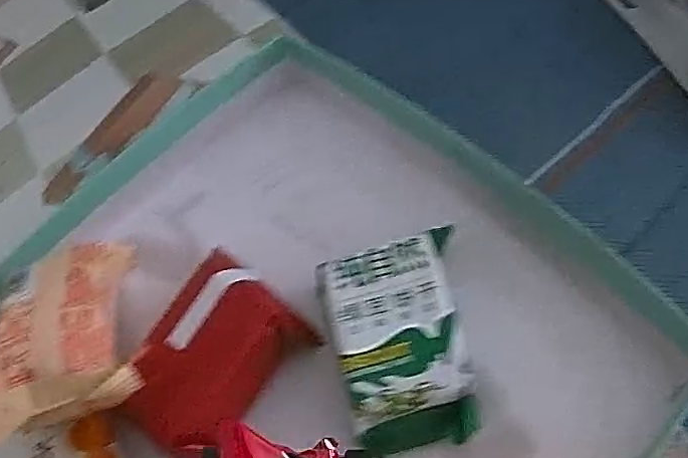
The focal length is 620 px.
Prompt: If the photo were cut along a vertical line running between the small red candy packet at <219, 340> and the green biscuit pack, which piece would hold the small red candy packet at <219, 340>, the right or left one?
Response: Left.

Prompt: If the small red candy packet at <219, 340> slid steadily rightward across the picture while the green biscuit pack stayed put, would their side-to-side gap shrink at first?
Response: Yes.

